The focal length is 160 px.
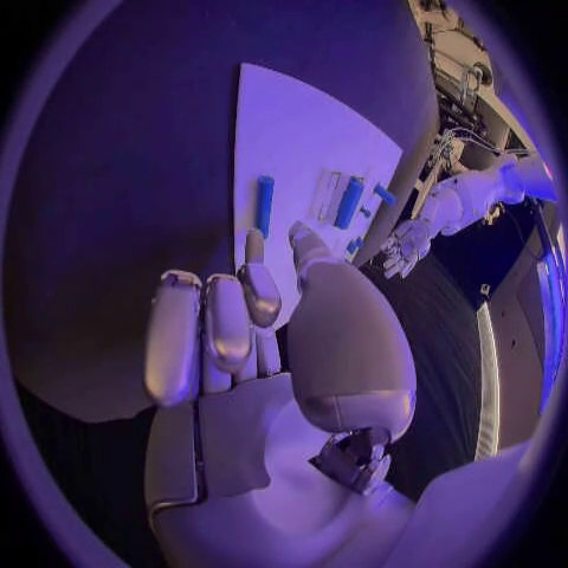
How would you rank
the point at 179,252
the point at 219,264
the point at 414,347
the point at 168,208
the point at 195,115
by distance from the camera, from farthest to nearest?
the point at 414,347
the point at 219,264
the point at 179,252
the point at 168,208
the point at 195,115

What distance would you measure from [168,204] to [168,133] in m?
0.043

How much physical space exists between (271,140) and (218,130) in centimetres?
4.7

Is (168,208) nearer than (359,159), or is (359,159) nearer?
(168,208)

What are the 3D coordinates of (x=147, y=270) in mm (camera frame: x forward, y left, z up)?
(117, 122, 10)

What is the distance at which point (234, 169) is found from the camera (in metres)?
0.116

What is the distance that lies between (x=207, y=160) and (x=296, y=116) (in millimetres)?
85

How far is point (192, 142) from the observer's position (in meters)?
0.086

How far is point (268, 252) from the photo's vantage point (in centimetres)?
20.4

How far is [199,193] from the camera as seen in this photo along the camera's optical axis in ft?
0.368

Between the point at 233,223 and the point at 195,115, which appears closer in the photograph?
the point at 195,115

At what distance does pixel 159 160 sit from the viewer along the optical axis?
78 mm

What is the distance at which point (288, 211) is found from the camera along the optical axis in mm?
183

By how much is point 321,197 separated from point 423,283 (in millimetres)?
1899

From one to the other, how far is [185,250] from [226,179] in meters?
0.064

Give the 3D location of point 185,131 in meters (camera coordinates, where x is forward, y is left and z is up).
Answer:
(0.079, 0.065, 0.082)

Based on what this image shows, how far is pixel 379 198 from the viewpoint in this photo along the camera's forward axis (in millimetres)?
323

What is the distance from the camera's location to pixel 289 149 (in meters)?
0.134

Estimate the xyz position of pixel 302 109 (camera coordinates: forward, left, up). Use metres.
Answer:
(0.114, -0.020, 0.128)

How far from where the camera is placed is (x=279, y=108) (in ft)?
0.340

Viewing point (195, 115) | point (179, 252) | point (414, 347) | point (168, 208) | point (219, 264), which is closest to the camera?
point (195, 115)

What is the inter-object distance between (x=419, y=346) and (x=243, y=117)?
1.450 metres

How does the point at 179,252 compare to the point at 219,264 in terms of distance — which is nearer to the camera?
the point at 179,252
